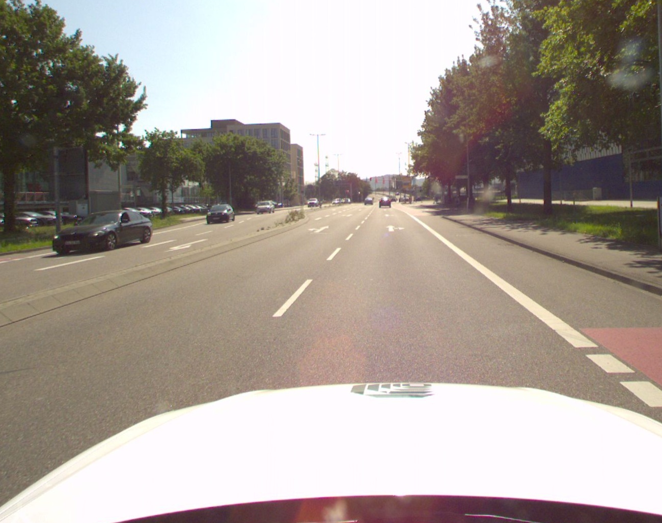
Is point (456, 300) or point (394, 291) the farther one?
point (394, 291)

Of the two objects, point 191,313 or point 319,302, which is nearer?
point 191,313

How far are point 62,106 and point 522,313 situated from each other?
28703 mm

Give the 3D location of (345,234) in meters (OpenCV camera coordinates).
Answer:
(0.70, -1.16, 21.11)

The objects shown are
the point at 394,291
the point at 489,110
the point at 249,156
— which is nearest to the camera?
the point at 394,291

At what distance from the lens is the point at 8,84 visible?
25097 mm

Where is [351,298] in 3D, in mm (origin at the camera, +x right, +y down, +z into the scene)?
(361, 544, 7719)

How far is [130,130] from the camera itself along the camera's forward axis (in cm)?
3486

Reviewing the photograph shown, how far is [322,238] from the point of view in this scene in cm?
1939

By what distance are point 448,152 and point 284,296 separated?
142ft

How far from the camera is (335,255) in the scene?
13.4m

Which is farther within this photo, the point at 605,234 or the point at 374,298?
the point at 605,234

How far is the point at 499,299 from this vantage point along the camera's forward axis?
729cm

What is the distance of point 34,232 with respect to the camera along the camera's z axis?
106ft

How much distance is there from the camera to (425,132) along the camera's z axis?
5802 cm

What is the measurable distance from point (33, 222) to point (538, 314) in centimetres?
3943

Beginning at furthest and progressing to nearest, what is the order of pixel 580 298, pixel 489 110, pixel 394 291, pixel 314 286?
pixel 489 110
pixel 314 286
pixel 394 291
pixel 580 298

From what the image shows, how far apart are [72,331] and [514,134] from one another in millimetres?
31244

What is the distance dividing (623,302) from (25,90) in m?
29.4

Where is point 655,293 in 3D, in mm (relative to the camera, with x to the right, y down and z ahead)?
(4957, 504, 7150)

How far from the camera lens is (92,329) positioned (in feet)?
21.4

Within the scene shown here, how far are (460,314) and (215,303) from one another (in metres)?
3.60

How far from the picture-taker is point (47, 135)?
25666mm
